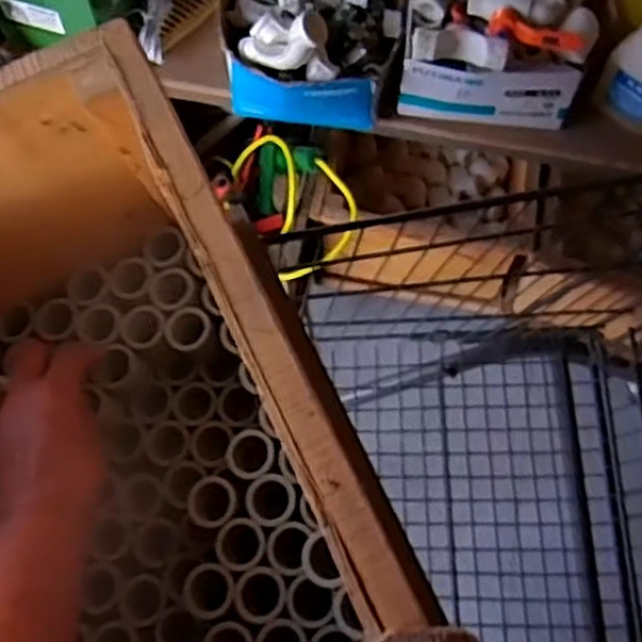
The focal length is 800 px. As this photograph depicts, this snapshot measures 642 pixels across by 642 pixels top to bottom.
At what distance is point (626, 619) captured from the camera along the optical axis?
0.89 metres

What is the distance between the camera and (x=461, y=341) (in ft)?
3.22

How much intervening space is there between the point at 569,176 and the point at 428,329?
0.39 meters

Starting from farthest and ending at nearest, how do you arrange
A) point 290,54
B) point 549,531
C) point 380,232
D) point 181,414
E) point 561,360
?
1. point 380,232
2. point 561,360
3. point 549,531
4. point 290,54
5. point 181,414

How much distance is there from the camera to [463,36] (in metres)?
0.86

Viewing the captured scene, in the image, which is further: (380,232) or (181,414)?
(380,232)

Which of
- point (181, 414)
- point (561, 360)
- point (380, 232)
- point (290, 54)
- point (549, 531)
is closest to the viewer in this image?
point (181, 414)

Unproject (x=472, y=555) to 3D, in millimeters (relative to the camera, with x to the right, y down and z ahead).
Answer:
(168, 259, 904)

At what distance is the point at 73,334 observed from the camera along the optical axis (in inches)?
23.13

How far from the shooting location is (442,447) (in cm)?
94.3

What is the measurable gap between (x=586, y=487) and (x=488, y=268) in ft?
1.18

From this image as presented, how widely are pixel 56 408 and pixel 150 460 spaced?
0.12m

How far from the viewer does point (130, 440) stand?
23.24 inches

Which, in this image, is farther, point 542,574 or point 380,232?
point 380,232

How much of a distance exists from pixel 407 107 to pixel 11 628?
72.9 centimetres

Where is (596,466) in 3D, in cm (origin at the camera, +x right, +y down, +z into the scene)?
(32.8, 17.3, 95.5)

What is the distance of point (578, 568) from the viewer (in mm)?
913

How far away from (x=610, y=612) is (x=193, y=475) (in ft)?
1.90

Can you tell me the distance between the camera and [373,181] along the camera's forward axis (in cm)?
131.4

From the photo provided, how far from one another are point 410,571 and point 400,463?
37.6cm

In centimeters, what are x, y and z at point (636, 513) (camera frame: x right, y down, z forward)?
(34.8, 21.3, 88.8)

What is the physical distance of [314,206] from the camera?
116.0 centimetres

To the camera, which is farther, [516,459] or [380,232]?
[380,232]
